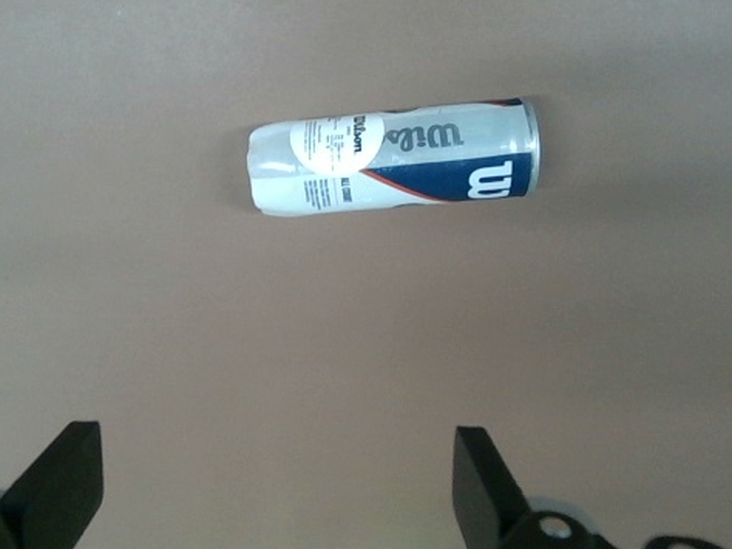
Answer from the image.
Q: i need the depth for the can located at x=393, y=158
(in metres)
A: Estimated at 0.433 metres.
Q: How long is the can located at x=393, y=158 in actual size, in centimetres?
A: It comes to about 21.1 centimetres.
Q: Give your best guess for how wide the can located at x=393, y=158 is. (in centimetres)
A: About 7.0 centimetres across.
